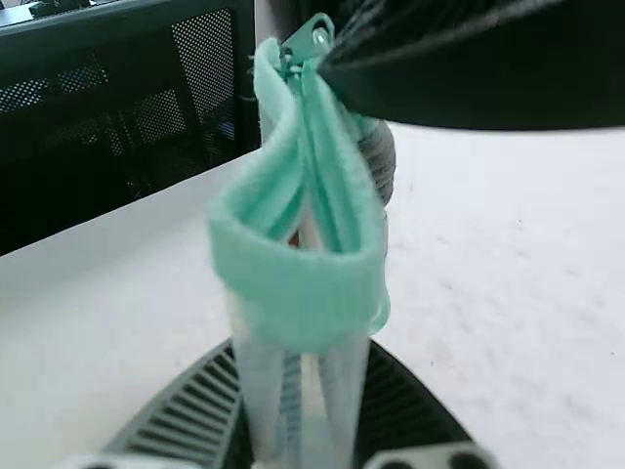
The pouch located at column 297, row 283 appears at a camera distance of 11.6 cm.
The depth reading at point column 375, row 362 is 15.2 cm.
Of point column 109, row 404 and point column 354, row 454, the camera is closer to point column 354, row 454.
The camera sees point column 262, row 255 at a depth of 11.5 cm.
